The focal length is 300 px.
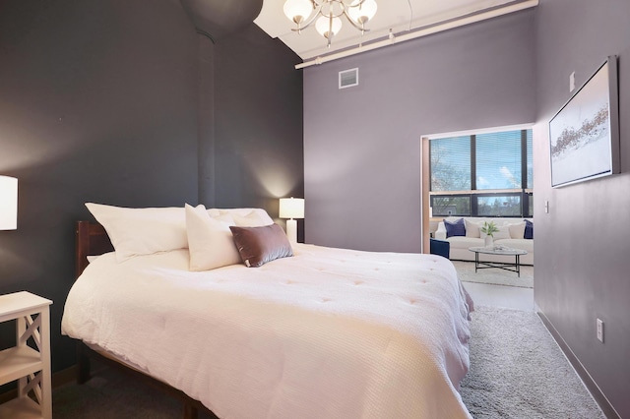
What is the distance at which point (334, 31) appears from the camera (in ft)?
7.08

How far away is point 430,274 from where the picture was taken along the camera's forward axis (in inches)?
69.7

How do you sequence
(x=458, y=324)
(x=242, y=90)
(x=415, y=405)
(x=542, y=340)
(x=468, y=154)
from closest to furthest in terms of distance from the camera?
(x=415, y=405), (x=458, y=324), (x=542, y=340), (x=242, y=90), (x=468, y=154)

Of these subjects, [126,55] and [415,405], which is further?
[126,55]

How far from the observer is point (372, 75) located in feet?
13.0

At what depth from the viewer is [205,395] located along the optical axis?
116cm

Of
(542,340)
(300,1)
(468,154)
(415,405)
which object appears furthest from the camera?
(468,154)

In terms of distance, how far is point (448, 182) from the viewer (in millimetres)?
6871

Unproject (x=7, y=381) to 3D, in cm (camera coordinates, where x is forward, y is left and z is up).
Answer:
(132, 136, -76)

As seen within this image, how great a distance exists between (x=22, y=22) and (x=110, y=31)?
1.68ft

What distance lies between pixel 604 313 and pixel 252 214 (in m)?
2.47

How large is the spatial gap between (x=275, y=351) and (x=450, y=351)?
0.63 meters

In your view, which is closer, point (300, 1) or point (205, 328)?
point (205, 328)

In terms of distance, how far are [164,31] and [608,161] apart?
317 centimetres

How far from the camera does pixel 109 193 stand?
2.12 meters

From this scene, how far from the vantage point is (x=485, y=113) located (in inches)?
132

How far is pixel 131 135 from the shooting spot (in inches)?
89.1

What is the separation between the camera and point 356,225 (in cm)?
410

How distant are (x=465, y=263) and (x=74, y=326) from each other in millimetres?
5753

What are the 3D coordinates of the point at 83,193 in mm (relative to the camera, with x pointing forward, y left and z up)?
(1973, 1527, 107)

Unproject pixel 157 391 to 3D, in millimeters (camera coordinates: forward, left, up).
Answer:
(1731, 908, -1056)

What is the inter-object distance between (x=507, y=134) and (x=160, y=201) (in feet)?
22.3

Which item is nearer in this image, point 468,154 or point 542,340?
point 542,340
